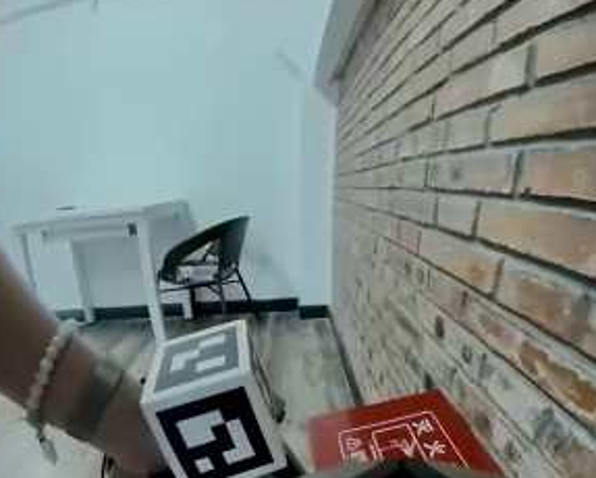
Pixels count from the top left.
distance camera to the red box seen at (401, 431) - 31.5 cm
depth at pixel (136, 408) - 17.8 cm
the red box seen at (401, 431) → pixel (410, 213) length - 41.4 cm
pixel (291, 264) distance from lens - 200.7 cm
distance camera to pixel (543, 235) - 23.0 cm
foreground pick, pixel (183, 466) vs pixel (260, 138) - pixel (183, 466)
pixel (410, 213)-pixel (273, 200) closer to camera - pixel (410, 213)
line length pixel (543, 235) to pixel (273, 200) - 178.5 cm
